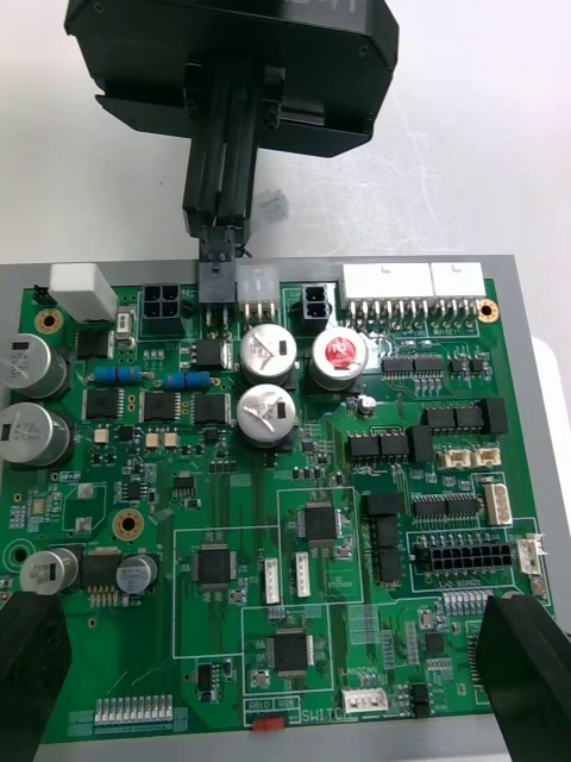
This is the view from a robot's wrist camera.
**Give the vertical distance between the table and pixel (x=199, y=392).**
It's 15.6 centimeters up.

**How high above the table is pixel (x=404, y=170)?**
It's 0.0 centimeters up.

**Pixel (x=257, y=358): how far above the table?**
It's 17.3 centimeters up.

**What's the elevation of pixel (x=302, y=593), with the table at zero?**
It's 15.9 centimeters up.

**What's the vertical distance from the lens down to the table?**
The camera is at 30.9 centimeters.

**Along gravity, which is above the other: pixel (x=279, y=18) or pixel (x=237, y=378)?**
It's pixel (x=279, y=18).

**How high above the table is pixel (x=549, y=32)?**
It's 0.0 centimeters up.

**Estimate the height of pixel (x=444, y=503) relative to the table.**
Its height is 15.9 centimeters.

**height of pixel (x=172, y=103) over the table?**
It's 15.5 centimeters up.

